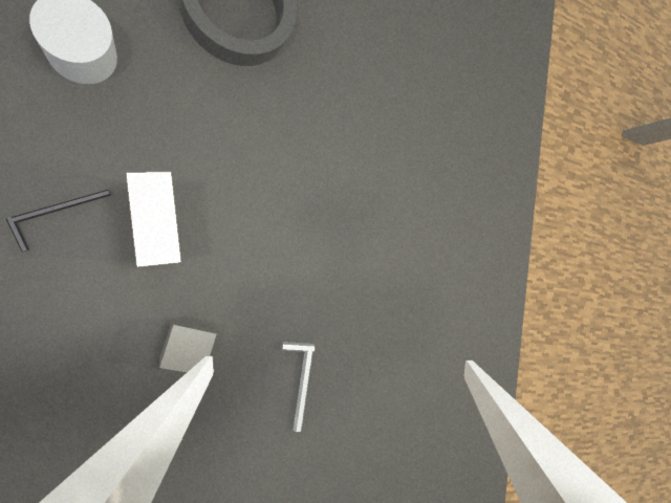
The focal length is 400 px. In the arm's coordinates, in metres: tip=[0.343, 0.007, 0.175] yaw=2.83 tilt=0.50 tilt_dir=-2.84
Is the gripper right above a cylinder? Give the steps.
Cylinder: at (74, 39)
Spot straight below the gripper: (239, 304)
Error right in the image ~ -0.126 m
Error up in the image ~ 0.197 m
Image right, in the arm's axes = (cos(yaw), sin(yaw)) = (cos(2.83), sin(2.83)) = (-0.952, 0.307)
Image up, in the arm's axes = (-sin(yaw), cos(yaw)) = (-0.307, -0.952)
Move = error right * image right + error up * image up = -0.126 * (-0.952, 0.307) + 0.197 * (-0.307, -0.952) = (0.059, -0.226) m
Goal = tip + move = (0.343, 0.007) + (0.059, -0.226) = (0.402, -0.219) m
Distance to move = sqrt(0.059**2 + (-0.226)**2) = 0.234 m
Lined up (within 0.02 m)? 0.234 >= 0.02, so no
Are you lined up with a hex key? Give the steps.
Hex key: at (304, 377)
Spot straight below the gripper: (239, 304)
Error right in the image ~ 0.062 m
Error up in the image ~ -0.071 m
Image right, in the arm's axes = (cos(yaw), sin(yaw)) = (cos(2.83), sin(2.83)) = (-0.952, 0.307)
Image up, in the arm's axes = (-sin(yaw), cos(yaw)) = (-0.307, -0.952)
Move = error right * image right + error up * image up = 0.062 * (-0.952, 0.307) + (-0.071) * (-0.307, -0.952) = (-0.037, 0.087) m
Goal = tip + move = (0.343, 0.007) + (-0.037, 0.087) = (0.306, 0.094) m
Distance to move = sqrt((-0.037)**2 + 0.087**2) = 0.095 m
Lined up (within 0.02 m)? 0.095 >= 0.02, so no
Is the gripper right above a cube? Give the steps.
Cube: at (186, 345)
Spot straight below the gripper: (239, 304)
Error right in the image ~ -0.047 m
Error up in the image ~ -0.027 m
Image right, in the arm's axes = (cos(yaw), sin(yaw)) = (cos(2.83), sin(2.83)) = (-0.952, 0.307)
Image up, in the arm's axes = (-sin(yaw), cos(yaw)) = (-0.307, -0.952)
Move = error right * image right + error up * image up = -0.047 * (-0.952, 0.307) + (-0.027) * (-0.307, -0.952) = (0.053, 0.011) m
Goal = tip + move = (0.343, 0.007) + (0.053, 0.011) = (0.396, 0.018) m
Distance to move = sqrt(0.053**2 + 0.011**2) = 0.054 m
Lined up (within 0.02 m)? 0.054 >= 0.02, so no
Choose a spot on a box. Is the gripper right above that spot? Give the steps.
Box: at (153, 218)
Spot straight below the gripper: (239, 304)
Error right in the image ~ -0.071 m
Error up in the image ~ 0.068 m
Image right, in the arm's axes = (cos(yaw), sin(yaw)) = (cos(2.83), sin(2.83)) = (-0.952, 0.307)
Image up, in the arm's axes = (-sin(yaw), cos(yaw)) = (-0.307, -0.952)
Move = error right * image right + error up * image up = -0.071 * (-0.952, 0.307) + 0.068 * (-0.307, -0.952) = (0.047, -0.087) m
Goal = tip + move = (0.343, 0.007) + (0.047, -0.087) = (0.390, -0.080) m
Distance to move = sqrt(0.047**2 + (-0.087)**2) = 0.099 m
Lined up (within 0.02 m)? 0.099 >= 0.02, so no
